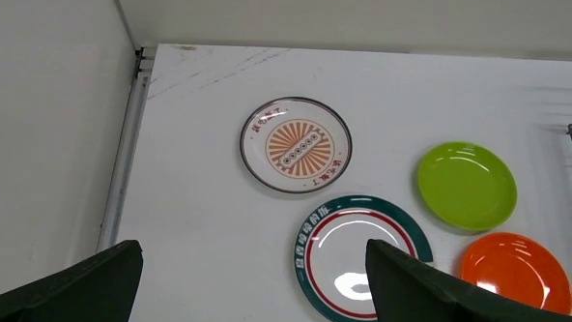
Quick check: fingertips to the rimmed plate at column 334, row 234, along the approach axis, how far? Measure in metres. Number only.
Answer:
0.239
